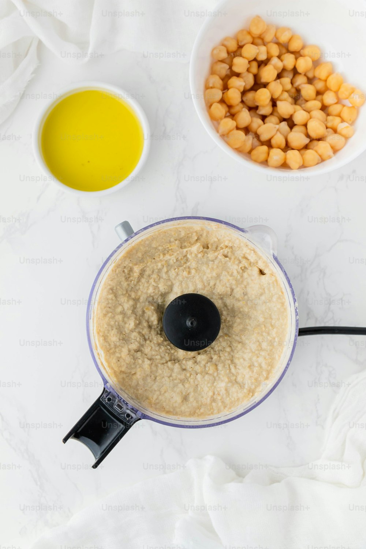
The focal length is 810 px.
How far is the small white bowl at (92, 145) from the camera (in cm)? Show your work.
Edge pixels: (34, 138), (150, 138)
Physical size ~ 9.0 cm
Apparent size = 150 - 34 = 116 px
Depth = focal length * physical size / apparent size = 810 * 9.0 / 116 = 62.8 cm
